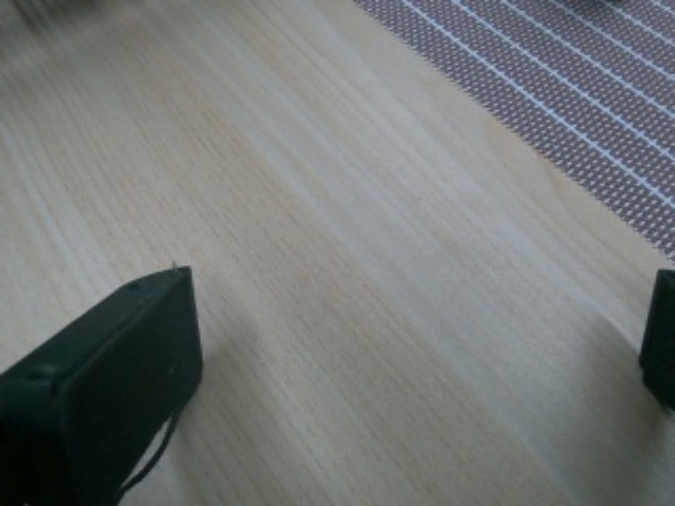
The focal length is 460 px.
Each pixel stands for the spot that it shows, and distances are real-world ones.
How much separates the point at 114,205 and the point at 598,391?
4.68 inches

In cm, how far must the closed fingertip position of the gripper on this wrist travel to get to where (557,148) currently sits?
5.2

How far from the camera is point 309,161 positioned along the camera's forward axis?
0.394 ft

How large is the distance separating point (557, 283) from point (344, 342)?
0.162ft

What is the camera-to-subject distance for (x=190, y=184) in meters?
0.12

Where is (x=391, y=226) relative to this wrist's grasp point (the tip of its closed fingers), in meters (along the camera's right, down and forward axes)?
(-0.006, -0.013, -0.002)

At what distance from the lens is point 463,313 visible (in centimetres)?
9.8

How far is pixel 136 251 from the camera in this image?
0.11 meters

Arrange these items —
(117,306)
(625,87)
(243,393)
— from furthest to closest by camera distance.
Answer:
(625,87) → (243,393) → (117,306)

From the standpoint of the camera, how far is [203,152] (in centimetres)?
12.4

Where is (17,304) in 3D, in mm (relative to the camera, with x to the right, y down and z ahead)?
(-71, 12, 109)

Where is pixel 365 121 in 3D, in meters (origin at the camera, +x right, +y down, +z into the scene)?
(0.008, -0.036, 0.124)

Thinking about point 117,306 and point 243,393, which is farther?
point 243,393

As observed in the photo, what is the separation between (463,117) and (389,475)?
0.298 ft

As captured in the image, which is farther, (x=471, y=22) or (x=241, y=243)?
(x=471, y=22)

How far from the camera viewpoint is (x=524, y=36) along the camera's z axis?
13.5 cm

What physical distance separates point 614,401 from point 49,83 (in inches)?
6.64

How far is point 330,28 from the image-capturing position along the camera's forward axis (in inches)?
5.61

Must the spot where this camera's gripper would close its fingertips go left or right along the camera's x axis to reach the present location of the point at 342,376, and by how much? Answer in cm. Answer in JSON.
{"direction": "left", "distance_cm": 1.7}

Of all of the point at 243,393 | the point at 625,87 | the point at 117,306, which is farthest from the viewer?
the point at 625,87

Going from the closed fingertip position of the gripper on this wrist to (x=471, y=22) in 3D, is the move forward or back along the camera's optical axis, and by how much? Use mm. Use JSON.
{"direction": "forward", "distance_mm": 28}

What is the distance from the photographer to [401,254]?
0.11 metres

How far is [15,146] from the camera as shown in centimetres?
13.0

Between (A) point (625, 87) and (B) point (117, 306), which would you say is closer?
(B) point (117, 306)

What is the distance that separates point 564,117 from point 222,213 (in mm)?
94

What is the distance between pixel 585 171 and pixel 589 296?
0.03m

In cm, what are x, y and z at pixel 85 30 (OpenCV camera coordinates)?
(-7.8, -7.0, 15.0)
